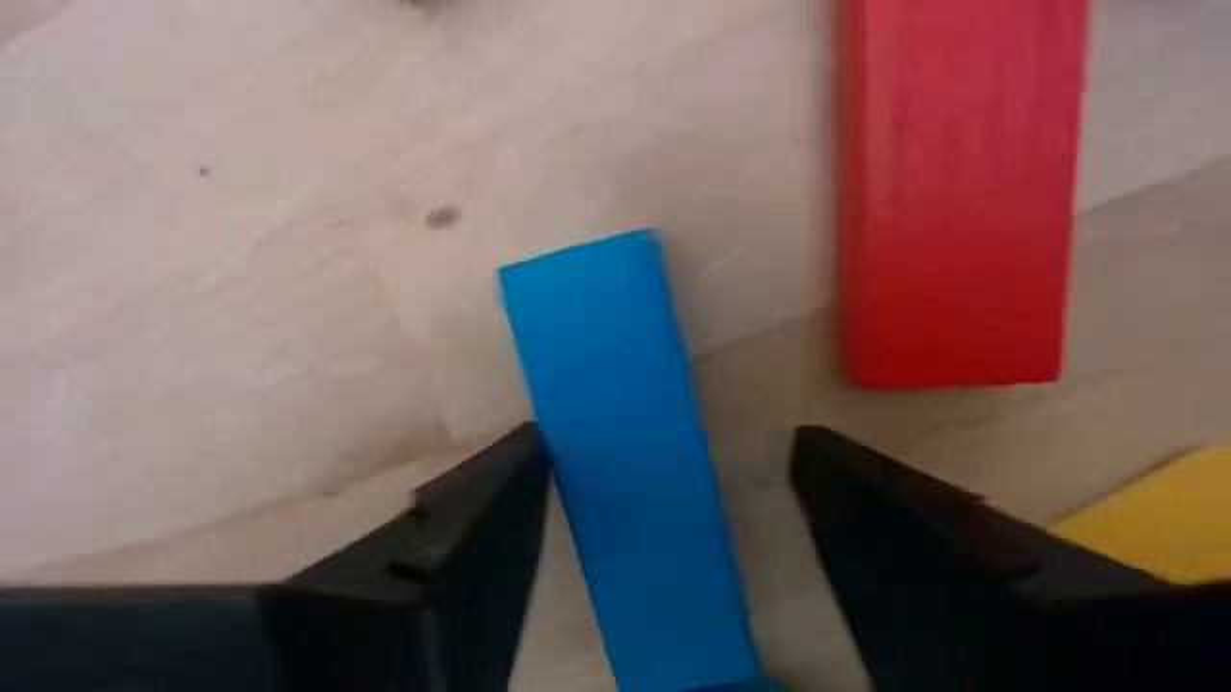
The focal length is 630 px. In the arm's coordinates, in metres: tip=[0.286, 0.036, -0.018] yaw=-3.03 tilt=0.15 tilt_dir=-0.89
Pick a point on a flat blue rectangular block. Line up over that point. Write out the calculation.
Flat blue rectangular block: pixel (629, 462)
Spot straight below the gripper: (678, 460)
Offset right in the image ≈ -0.007 m
Offset up in the image ≈ 0.009 m
Image right, in the arm's axes = (cos(yaw), sin(yaw)) = (cos(-3.03), sin(-3.03)) = (-0.994, -0.111)
Image up, in the arm's axes = (-sin(yaw), cos(yaw)) = (0.111, -0.994)
Move = offset right × image right + offset up × image up = -0.007 × (-0.994, -0.111) + 0.009 × (0.111, -0.994) = (0.008, -0.008) m
Target = tip + move = (0.286, 0.036) + (0.008, -0.008) = (0.294, 0.028) m
Length of the move = √(0.008² + (-0.008)²) = 0.011 m
Already lined up (within 0.02 m)? 0.011 < 0.02, so yes
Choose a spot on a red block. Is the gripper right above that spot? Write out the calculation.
Red block: pixel (954, 183)
Spot straight below the gripper: (678, 460)
Offset right in the image ≈ 0.033 m
Offset up in the image ≈ 0.046 m
Image right, in the arm's axes = (cos(yaw), sin(yaw)) = (cos(-3.03), sin(-3.03)) = (-0.994, -0.111)
Image up, in the arm's axes = (-sin(yaw), cos(yaw)) = (0.111, -0.994)
Move = offset right × image right + offset up × image up = 0.033 × (-0.994, -0.111) + 0.046 × (0.111, -0.994) = (-0.028, -0.049) m
Target = tip + move = (0.286, 0.036) + (-0.028, -0.049) = (0.258, -0.013) m
Length of the move = √((-0.028)² + (-0.049)²) = 0.056 m
Lined up (within 0.02 m)? 0.056 ≥ 0.02, so no
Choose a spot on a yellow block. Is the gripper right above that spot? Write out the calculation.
Yellow block: pixel (1155, 539)
Spot straight below the gripper: (678, 460)
Offset right in the image ≈ 0.071 m
Offset up in the image ≈ -0.005 m
Image right, in the arm's axes = (cos(yaw), sin(yaw)) = (cos(-3.03), sin(-3.03)) = (-0.994, -0.111)
Image up, in the arm's axes = (-sin(yaw), cos(yaw)) = (0.111, -0.994)
Move = offset right × image right + offset up × image up = 0.071 × (-0.994, -0.111) + (-0.005) × (0.111, -0.994) = (-0.071, -0.003) m
Target = tip + move = (0.286, 0.036) + (-0.071, -0.003) = (0.215, 0.033) m
Length of the move = √((-0.071)² + (-0.003)²) = 0.071 m
Lined up (within 0.02 m)? 0.071 ≥ 0.02, so no
